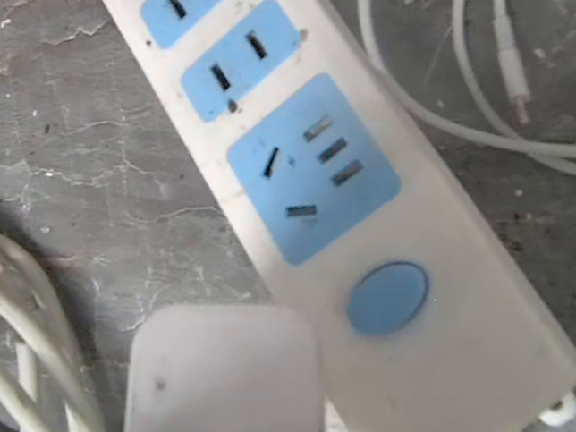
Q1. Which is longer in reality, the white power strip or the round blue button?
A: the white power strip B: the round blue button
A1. A

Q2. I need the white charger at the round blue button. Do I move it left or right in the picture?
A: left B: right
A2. B

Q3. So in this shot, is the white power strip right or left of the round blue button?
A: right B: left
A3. B

